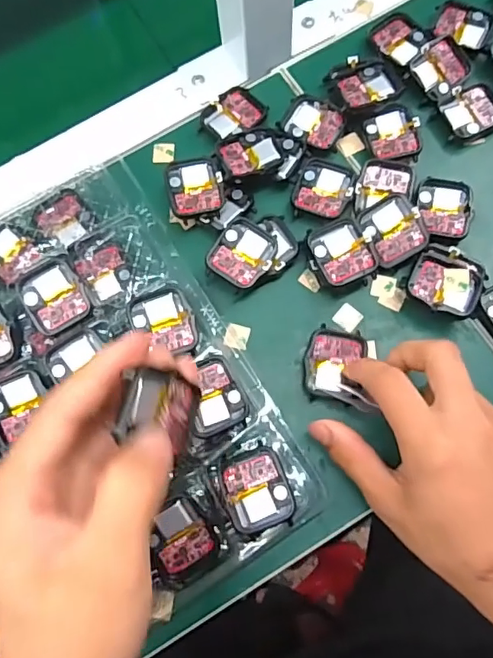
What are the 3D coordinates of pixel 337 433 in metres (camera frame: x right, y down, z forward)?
(0.053, 0.060, 0.303)

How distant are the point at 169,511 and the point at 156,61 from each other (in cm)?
34.5

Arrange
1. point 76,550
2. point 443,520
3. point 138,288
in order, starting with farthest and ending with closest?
point 138,288, point 443,520, point 76,550

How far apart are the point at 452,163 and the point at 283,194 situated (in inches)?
4.81

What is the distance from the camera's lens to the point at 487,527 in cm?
26.4

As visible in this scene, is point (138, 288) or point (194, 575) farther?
point (138, 288)

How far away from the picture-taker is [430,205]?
1.176 ft

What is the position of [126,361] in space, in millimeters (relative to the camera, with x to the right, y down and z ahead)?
(-49, 13, 213)

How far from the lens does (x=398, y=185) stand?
0.361m

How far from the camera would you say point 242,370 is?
337 mm

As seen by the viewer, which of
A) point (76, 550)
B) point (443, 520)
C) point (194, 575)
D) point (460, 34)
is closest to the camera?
point (76, 550)

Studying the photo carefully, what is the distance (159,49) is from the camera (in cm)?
42.3

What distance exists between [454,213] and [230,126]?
0.170 m

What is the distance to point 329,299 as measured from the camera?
35.3cm

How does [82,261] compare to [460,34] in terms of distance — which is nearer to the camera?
[82,261]

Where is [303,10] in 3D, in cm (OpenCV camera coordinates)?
(4.5, -25.2, 41.3)

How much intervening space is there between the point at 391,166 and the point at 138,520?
0.285 metres

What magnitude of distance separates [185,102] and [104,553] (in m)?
0.326

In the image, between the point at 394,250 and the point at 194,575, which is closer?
the point at 194,575

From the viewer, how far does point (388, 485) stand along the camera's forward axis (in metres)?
0.290

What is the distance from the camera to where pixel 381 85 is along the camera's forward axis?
0.373m

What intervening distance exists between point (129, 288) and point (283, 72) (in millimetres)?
208

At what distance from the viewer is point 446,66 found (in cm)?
38.2
